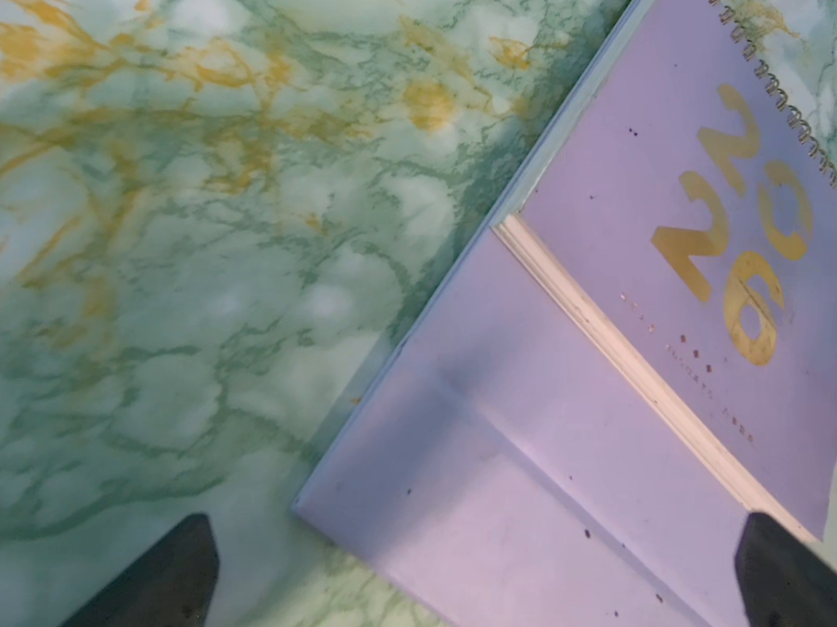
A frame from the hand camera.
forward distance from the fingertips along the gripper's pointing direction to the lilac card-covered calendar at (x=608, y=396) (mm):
59
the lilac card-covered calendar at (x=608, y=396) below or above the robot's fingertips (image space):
above
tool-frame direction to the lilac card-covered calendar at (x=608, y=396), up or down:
down
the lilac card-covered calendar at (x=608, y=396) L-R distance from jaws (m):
right 0.042
